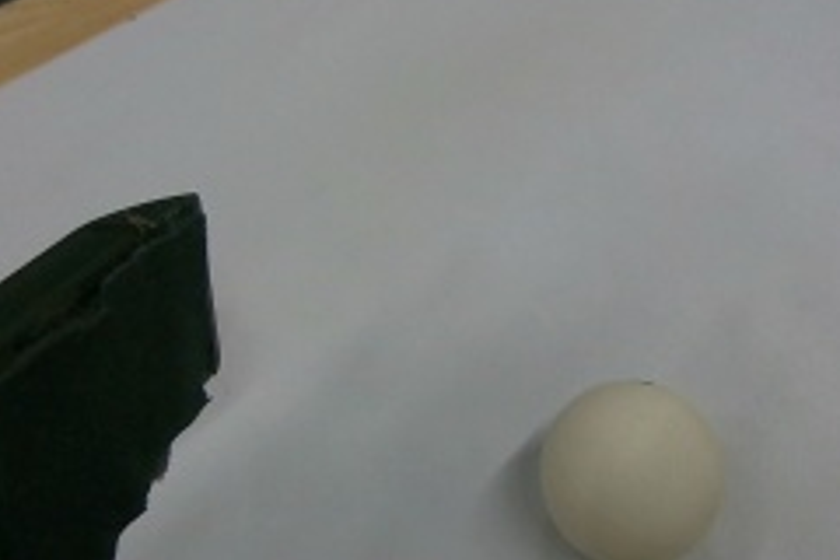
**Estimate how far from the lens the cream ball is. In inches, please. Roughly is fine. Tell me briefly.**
Maybe 6 inches.

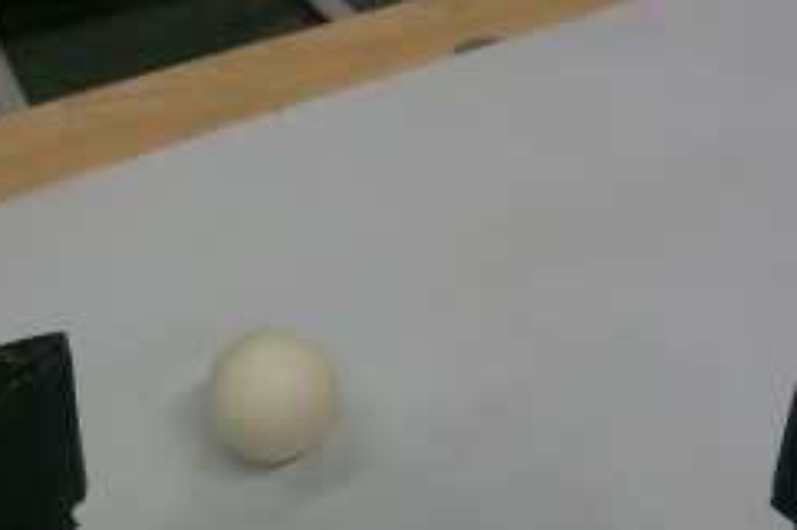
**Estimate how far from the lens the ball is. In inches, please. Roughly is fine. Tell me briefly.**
Maybe 8 inches.

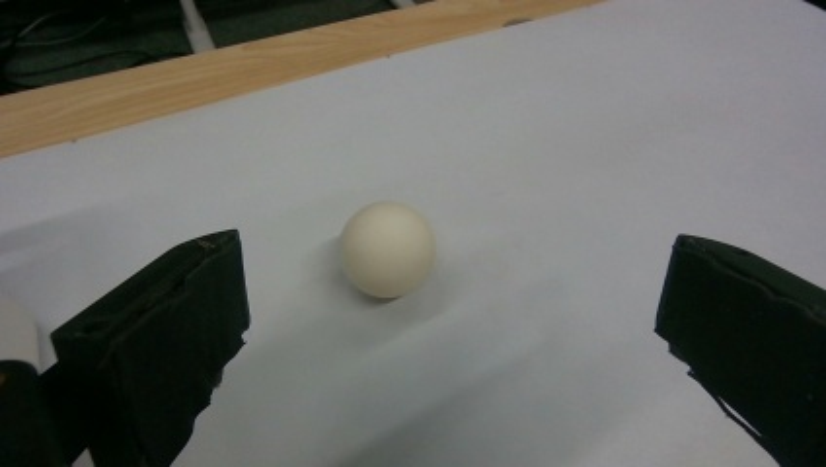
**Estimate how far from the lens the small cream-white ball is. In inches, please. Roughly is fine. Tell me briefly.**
Maybe 6 inches.

